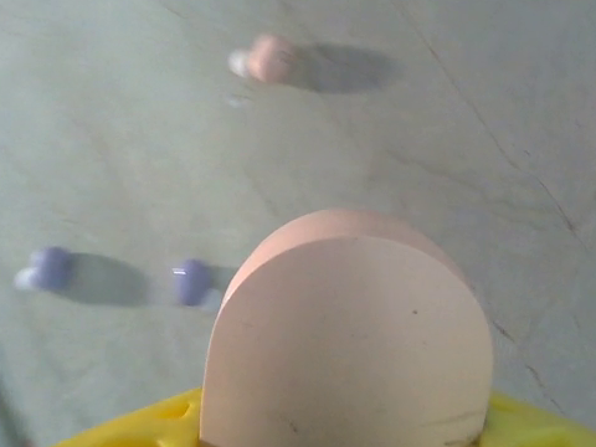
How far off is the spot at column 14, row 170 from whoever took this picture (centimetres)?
25.0 cm
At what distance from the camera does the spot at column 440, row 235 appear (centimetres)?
21.4 cm
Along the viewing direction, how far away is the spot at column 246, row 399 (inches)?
2.6 in
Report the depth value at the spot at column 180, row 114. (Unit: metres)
0.235 m
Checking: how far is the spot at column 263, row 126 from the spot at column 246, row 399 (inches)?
6.9 in
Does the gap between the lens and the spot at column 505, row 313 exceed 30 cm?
no
